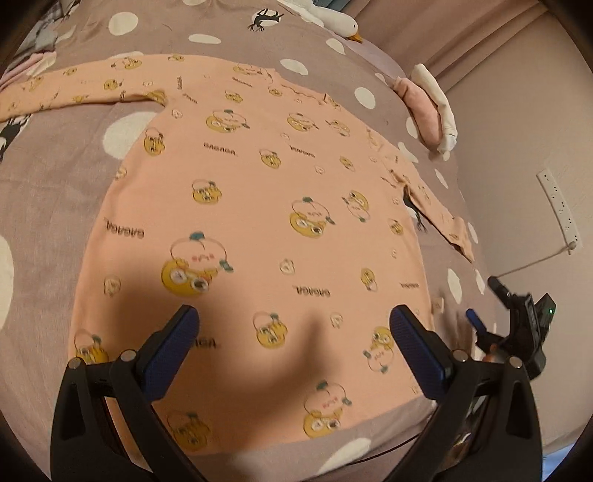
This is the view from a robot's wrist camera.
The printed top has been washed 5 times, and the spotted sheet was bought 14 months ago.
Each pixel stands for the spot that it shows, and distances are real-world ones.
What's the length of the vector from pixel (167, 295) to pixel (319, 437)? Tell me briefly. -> Around 0.151 metres.
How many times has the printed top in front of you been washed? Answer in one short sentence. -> The printed top has been washed 5 times.
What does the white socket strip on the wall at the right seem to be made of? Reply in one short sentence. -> It seems to be made of hard plastic.
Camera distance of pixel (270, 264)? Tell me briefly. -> Looks like 0.170 metres.
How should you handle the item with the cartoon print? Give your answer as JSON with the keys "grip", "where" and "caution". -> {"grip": "gentle pinch", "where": "a hem corner or the end of a sleeve", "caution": "avoid pinching the sheet underneath along with it"}
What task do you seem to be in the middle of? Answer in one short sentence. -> I seem to be getting ready to fold a peach long-sleeved shirt laid out on a bed.
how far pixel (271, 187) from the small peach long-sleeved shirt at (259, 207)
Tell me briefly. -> Roughly 0.028 metres in a straight line.
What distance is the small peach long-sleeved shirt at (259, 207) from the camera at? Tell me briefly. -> 0.187 metres.
